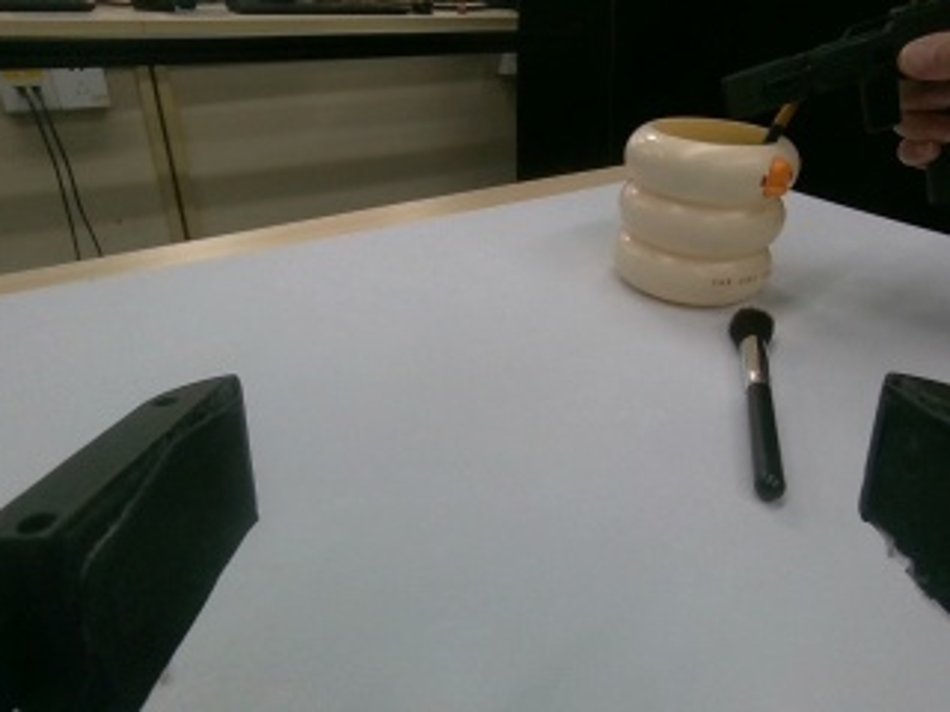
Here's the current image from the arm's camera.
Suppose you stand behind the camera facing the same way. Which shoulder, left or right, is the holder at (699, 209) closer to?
Right.
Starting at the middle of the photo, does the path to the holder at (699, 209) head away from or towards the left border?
Away from.
